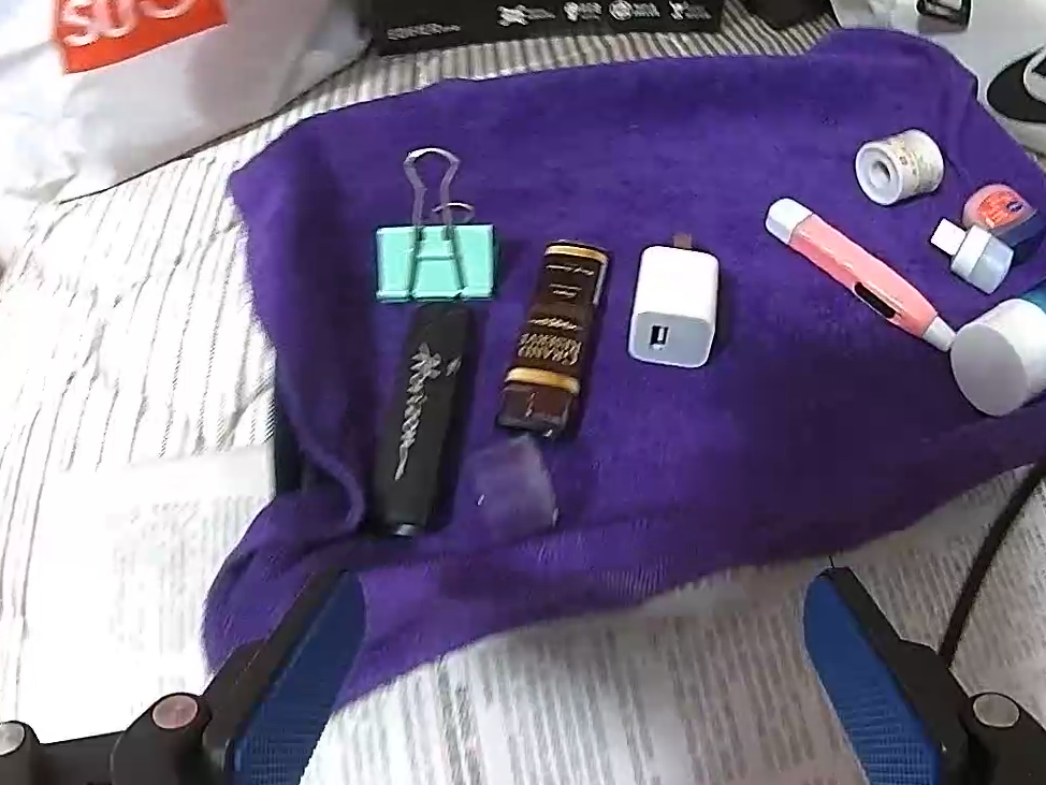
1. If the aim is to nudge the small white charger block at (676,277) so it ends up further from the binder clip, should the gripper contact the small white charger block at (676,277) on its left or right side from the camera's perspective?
Left.
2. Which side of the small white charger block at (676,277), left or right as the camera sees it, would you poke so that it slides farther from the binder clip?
Left.
